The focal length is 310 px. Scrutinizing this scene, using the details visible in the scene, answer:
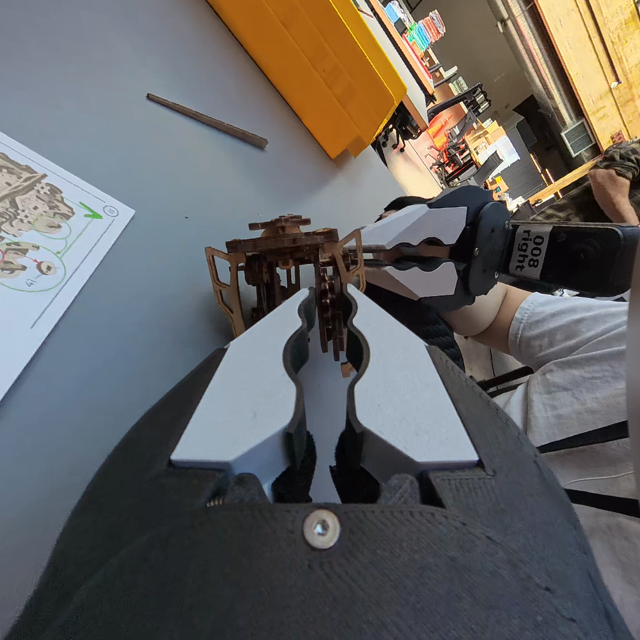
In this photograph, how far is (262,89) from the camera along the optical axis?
347 mm

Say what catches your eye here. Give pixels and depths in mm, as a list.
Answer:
- paper guide (25, 246): 129 mm
- yellow bin (302, 41): 329 mm
- loose stick (207, 121): 245 mm
- wooden model (282, 266): 153 mm
- gray table (84, 49): 193 mm

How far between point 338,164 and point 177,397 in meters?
0.416

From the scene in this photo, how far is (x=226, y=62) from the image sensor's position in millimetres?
313

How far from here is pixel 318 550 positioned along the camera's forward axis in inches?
1.92

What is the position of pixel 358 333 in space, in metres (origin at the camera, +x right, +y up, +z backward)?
(0.013, -0.004, -0.101)

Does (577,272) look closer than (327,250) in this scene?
No

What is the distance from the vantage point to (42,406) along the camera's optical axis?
0.371ft

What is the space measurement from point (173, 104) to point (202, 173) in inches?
2.26

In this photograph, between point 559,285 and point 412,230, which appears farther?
point 559,285

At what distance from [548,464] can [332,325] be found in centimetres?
31.5

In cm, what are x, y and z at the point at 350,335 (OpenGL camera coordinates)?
(1.1, -0.5, -10.4)

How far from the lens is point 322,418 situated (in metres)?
0.203

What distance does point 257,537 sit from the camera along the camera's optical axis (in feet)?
0.165

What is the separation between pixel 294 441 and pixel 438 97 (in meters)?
5.819

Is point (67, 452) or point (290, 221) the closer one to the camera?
point (67, 452)

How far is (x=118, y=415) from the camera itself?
12.7cm

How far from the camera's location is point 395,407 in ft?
0.247
